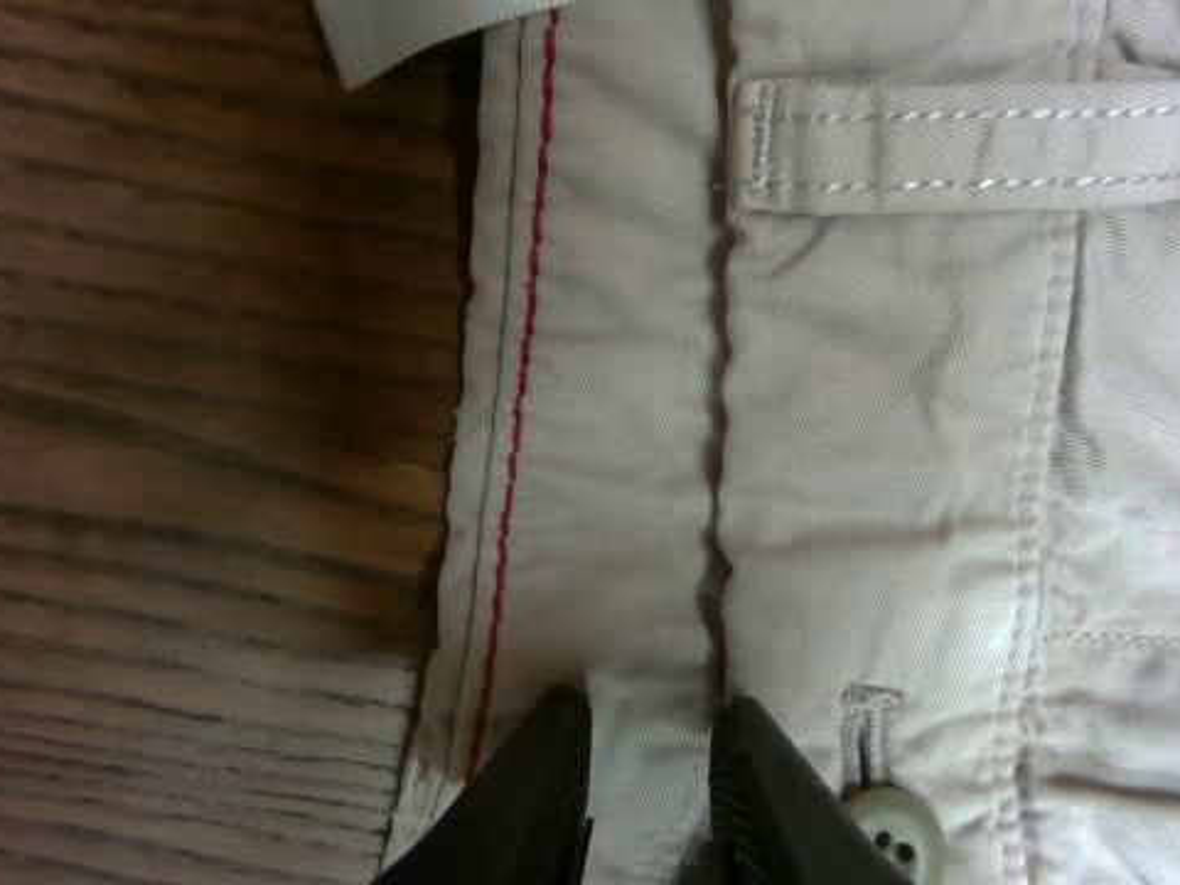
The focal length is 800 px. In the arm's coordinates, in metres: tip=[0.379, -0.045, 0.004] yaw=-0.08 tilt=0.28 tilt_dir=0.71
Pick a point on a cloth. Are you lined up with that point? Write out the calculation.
Cloth: pixel (1006, 421)
Spot straight below the gripper: (639, 697)
Offset right in the image ≈ 0.044 m
Offset up in the image ≈ 0.036 m
Image right, in the arm's axes = (cos(yaw), sin(yaw)) = (cos(-0.08), sin(-0.08)) = (0.997, -0.080)
Image up, in the arm's axes = (-sin(yaw), cos(yaw)) = (0.080, 0.997)
Move = offset right * image right + offset up * image up = 0.044 * (0.997, -0.080) + 0.036 * (0.080, 0.997) = (0.047, 0.032) m
Goal = tip + move = (0.379, -0.045) + (0.047, 0.032) = (0.426, -0.013) m
Distance to move = sqrt(0.047^2 + 0.032^2) = 0.057 m
Lined up (within 0.02 m)? 0.057 >= 0.02, so no
